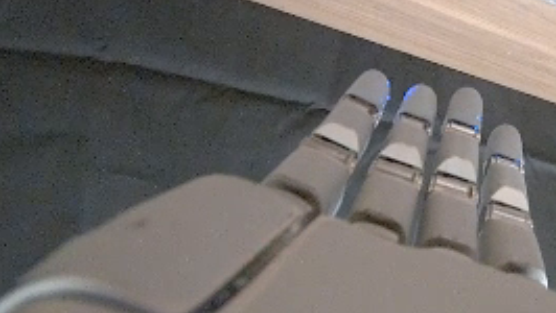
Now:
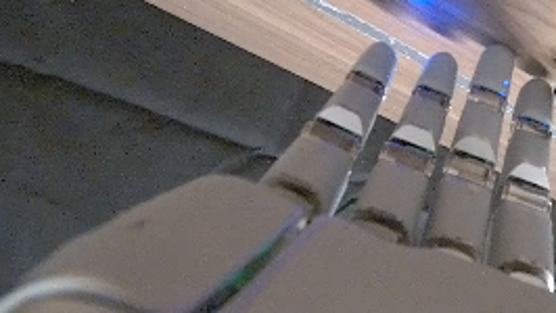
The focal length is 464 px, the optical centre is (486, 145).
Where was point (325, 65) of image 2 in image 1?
[365, 4]
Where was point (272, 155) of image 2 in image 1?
[324, 109]
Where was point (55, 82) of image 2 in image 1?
[122, 68]
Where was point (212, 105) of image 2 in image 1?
[263, 69]
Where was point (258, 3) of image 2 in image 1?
out of view
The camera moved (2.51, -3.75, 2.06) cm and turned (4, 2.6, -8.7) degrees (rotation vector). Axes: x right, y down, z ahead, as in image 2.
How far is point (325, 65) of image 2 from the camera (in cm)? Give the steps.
In image 1: (365, 4)
Lens distortion: small, but non-square pixels can throw off triangulation
Estimated depth ≈ 36.1 cm
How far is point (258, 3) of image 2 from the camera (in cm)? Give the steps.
In image 1: out of view, so can't triangulate
Estimated depth ≈ 27.0 cm
